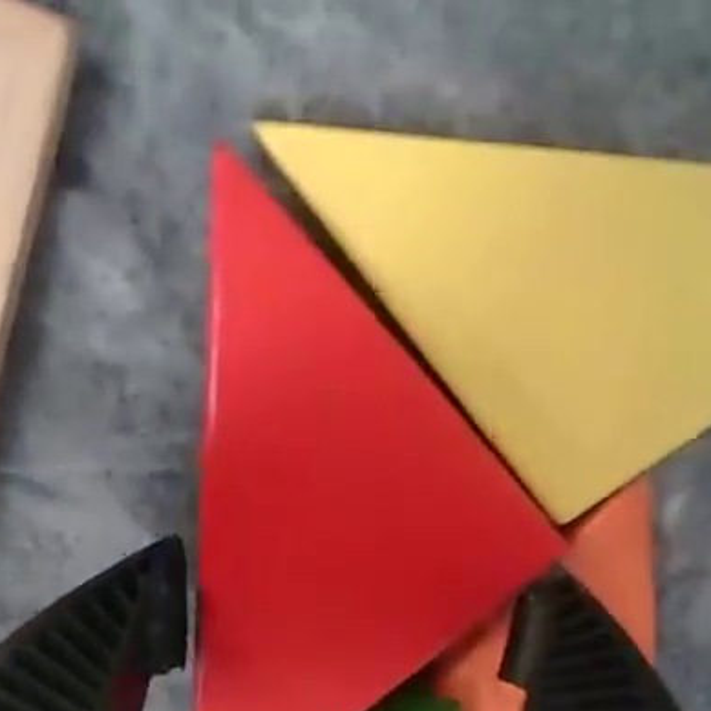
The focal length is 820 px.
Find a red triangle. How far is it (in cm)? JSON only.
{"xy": [368, 530], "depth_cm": 10.9}
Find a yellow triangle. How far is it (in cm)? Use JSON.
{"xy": [604, 302], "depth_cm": 10.5}
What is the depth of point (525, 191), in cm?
10.1
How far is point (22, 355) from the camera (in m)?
0.117
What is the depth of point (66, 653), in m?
0.099
